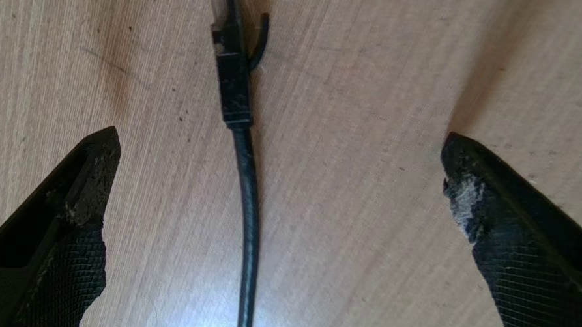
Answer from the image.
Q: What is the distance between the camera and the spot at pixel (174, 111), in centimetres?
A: Around 12.5cm
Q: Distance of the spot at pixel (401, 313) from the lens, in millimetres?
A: Around 170mm
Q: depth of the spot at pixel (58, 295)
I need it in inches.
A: Around 2.8in
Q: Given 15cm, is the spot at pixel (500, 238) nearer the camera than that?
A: Yep
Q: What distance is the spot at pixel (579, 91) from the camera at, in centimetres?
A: Around 12.8cm
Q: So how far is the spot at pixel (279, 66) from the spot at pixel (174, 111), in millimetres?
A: Around 34mm
